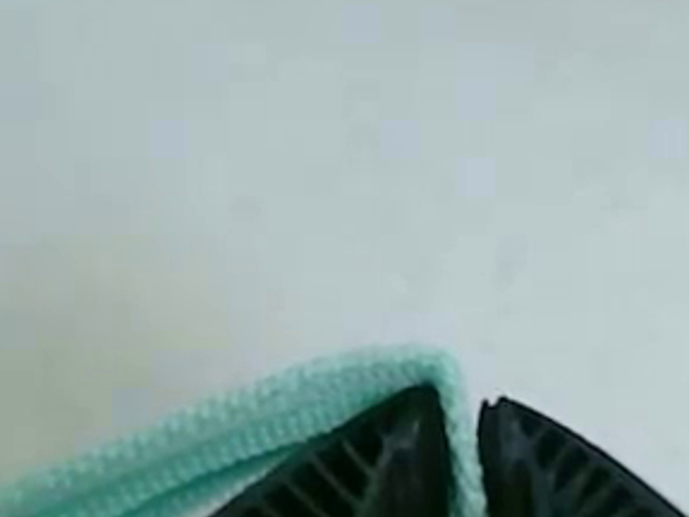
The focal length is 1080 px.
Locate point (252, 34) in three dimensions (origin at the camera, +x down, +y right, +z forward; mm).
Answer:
(-69, -28, 344)

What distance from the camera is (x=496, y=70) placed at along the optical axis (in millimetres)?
336

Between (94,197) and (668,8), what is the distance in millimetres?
187

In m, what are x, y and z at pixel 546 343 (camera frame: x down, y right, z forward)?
(0.024, 0.057, 0.301)

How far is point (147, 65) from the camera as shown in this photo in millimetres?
341

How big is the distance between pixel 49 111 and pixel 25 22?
0.106 ft

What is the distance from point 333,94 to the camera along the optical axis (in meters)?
0.335

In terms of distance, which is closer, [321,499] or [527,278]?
[321,499]

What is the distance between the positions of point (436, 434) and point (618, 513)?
0.033 metres

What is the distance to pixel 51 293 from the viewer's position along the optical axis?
0.314m

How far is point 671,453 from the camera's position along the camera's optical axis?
0.286 m

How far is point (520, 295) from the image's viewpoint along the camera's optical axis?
0.307 m

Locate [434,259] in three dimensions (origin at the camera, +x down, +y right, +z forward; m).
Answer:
(0.000, 0.026, 0.312)

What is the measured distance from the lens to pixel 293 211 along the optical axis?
320 millimetres

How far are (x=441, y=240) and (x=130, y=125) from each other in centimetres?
9.8

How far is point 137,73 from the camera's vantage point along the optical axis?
34.0cm

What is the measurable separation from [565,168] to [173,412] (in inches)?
5.23

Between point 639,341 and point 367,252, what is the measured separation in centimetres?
8.3

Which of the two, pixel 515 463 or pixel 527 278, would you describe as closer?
pixel 515 463

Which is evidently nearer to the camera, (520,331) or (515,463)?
(515,463)

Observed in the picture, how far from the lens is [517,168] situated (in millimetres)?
322
